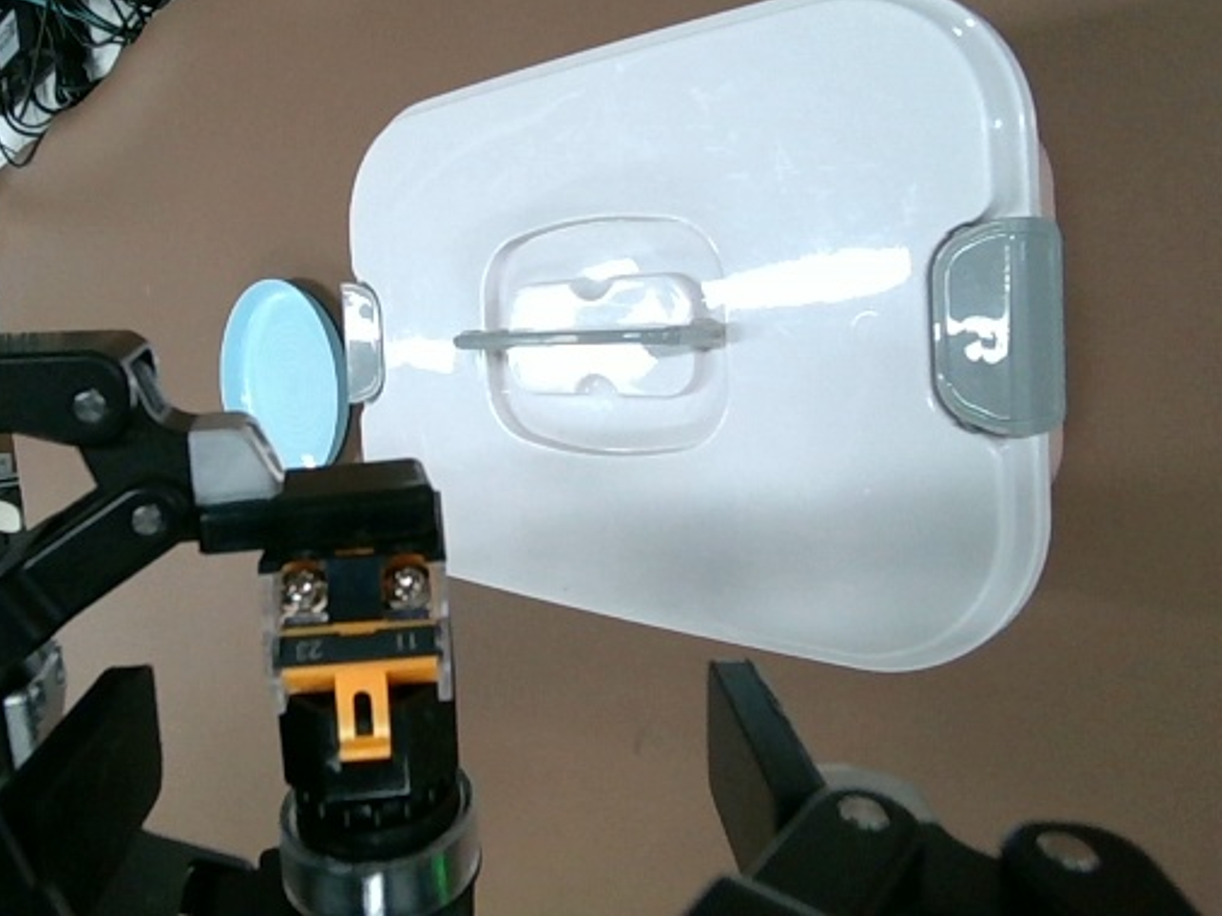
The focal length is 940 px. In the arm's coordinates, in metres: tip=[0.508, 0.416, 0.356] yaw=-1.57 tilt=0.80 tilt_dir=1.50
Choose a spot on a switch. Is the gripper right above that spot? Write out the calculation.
Switch: at (357, 685)
Spot straight below the gripper: (433, 680)
Error right in the picture ~ 0.013 m (as if seen from straight overhead; perspective puts the point's pixel left of the landing spot)
Error up in the picture ~ 0.011 m
Picture right, in the arm's axes = (cos(yaw), sin(yaw)) = (cos(-1.57), sin(-1.57)) = (0.001, -1.000)
Picture up, in the arm's axes = (-sin(yaw), cos(yaw)) = (1.000, 0.001)
Move = error right * picture right + error up * picture up = 0.013 * (0.001, -1.000) + 0.011 * (1.000, 0.001) = (0.011, -0.013) m
Target = tip + move = (0.508, 0.416) + (0.011, -0.013) = (0.519, 0.403) m
Distance to move = sqrt(0.011**2 + (-0.013)**2) = 0.017 m
Lined up (within 0.02 m)? 0.017 < 0.02, so yes
